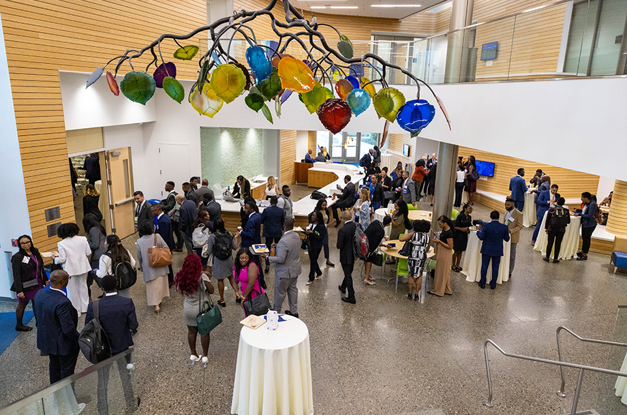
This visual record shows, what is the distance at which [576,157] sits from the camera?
513 cm

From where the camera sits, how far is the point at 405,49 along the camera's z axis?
9344 mm

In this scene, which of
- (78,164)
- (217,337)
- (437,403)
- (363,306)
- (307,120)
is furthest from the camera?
(78,164)

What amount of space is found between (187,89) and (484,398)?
32.3 feet

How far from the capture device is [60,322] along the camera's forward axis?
4176mm

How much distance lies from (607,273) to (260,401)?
8421mm

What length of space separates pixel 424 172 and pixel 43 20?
12.2 metres

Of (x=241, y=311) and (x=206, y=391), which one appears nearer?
(x=206, y=391)

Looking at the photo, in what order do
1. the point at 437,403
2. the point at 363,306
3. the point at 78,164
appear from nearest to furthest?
the point at 437,403 < the point at 363,306 < the point at 78,164

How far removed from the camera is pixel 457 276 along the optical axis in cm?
857

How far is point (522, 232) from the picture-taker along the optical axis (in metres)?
12.0

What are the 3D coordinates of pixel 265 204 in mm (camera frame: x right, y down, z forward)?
(-1179, -84, 10023)

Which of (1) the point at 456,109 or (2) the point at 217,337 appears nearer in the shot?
(2) the point at 217,337

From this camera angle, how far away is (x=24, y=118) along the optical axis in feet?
20.8

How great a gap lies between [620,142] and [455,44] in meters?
4.69

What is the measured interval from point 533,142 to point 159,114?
9058 millimetres

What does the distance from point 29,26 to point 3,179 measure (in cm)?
238

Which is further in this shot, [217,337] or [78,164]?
[78,164]

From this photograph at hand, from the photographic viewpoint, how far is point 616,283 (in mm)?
8406

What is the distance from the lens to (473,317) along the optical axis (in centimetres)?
674

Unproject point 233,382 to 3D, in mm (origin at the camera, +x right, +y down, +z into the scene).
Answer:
(-976, 2134, 4977)

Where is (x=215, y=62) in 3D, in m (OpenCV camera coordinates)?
(-0.44, -0.65, 1.83)

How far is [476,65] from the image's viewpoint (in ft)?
24.7
